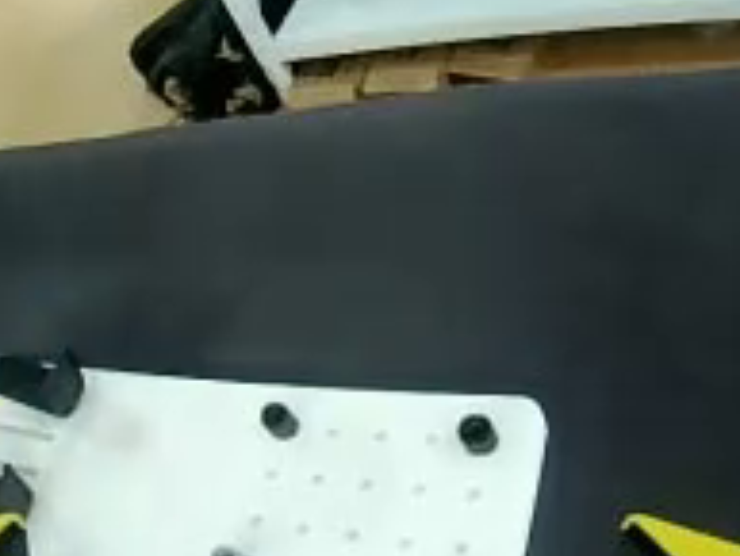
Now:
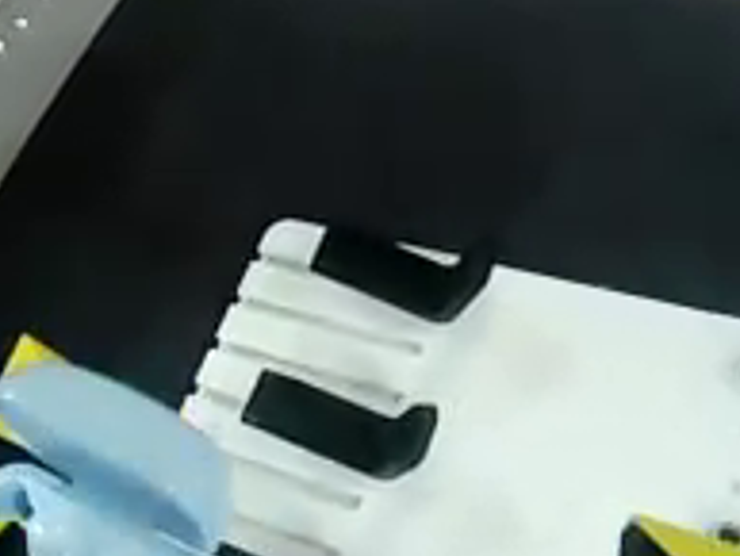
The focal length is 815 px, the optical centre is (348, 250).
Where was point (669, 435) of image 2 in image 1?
[208, 485]
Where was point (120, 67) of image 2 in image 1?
out of view
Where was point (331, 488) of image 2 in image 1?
out of view
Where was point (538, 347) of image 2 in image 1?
[128, 428]
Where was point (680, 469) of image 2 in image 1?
[213, 512]
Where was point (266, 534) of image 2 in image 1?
out of view
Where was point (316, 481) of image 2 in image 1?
out of view
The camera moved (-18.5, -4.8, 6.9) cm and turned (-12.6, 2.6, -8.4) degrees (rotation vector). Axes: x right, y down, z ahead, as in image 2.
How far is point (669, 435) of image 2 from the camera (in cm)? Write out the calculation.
In image 1: (208, 485)
Lens distortion: too large to triangulate
Depth ≈ 25.2 cm
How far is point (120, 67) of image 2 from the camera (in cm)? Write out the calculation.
In image 1: out of view, so can't triangulate
Depth ≈ 42.1 cm
